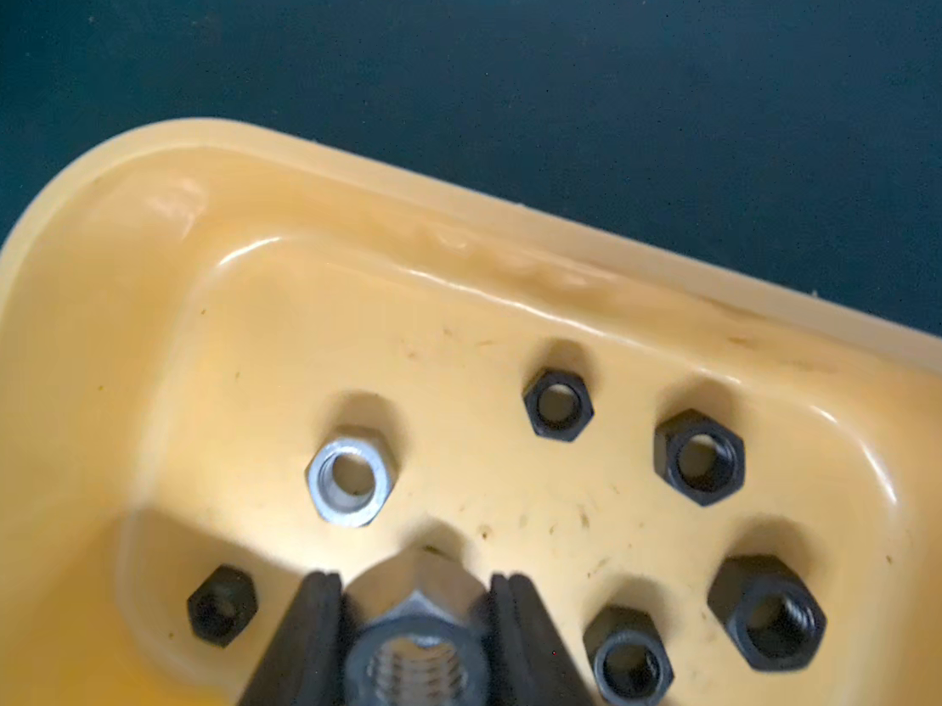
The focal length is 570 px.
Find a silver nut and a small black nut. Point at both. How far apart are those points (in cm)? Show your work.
Silver nut: pixel (348, 472), depth ≈ 17.7 cm
Small black nut: pixel (700, 454), depth ≈ 16.6 cm
Offset across the image ≈ 10.3 cm
Depth offset = 17.7 − 16.6 = 1.1 cm
Total distance = √(offset across the image² + depth offset²) = √(10.3² + 1.1²) = 10.4 cm
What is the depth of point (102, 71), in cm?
20.0
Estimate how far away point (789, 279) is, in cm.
17.1
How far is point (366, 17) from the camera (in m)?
0.19
